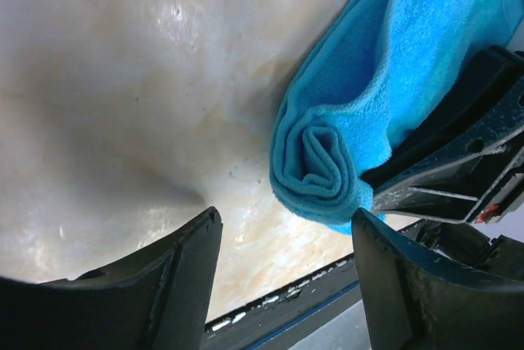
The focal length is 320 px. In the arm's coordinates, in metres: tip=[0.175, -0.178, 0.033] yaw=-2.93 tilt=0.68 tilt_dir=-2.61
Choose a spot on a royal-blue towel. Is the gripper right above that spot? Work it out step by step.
Royal-blue towel: pixel (373, 80)
Where the gripper would land: (253, 186)
Offset right in the image ~ 0.052 m
Offset up in the image ~ 0.053 m
Image right, in the arm's axes = (cos(yaw), sin(yaw)) = (cos(-2.93), sin(-2.93)) = (-0.978, -0.210)
Image up, in the arm's axes = (-sin(yaw), cos(yaw)) = (0.210, -0.978)
Move = offset right * image right + offset up * image up = 0.052 * (-0.978, -0.210) + 0.053 * (0.210, -0.978) = (-0.040, -0.063) m
New position = tip + move = (0.175, -0.178) + (-0.040, -0.063) = (0.135, -0.241) m
Distance to move = sqrt((-0.040)**2 + (-0.063)**2) = 0.075 m
Lined up (within 0.02 m)? 0.075 >= 0.02, so no
